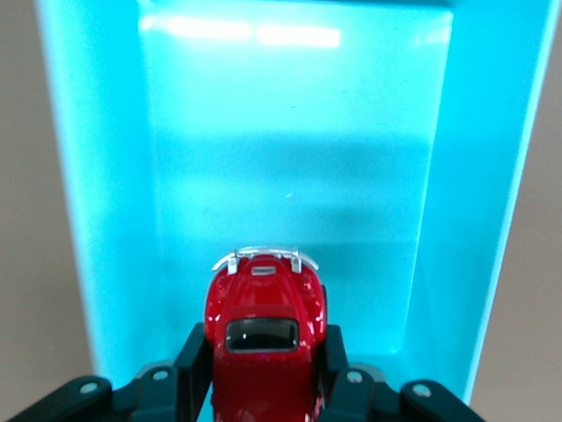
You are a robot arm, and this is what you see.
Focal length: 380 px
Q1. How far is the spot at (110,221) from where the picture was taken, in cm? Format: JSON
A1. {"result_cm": 24.0}

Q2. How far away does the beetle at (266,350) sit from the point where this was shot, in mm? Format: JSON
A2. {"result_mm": 129}

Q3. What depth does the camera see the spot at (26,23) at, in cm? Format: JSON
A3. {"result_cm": 26.9}

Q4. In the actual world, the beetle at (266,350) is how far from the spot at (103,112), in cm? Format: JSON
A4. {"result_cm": 17.8}

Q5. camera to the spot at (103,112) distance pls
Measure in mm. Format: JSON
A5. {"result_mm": 229}

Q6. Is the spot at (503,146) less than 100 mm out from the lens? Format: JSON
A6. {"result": false}

